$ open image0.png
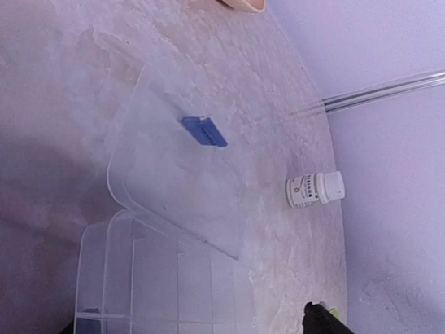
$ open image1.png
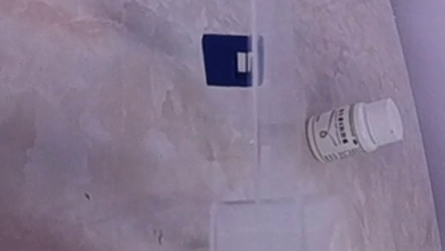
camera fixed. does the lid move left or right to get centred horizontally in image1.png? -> left
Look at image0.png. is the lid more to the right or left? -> right
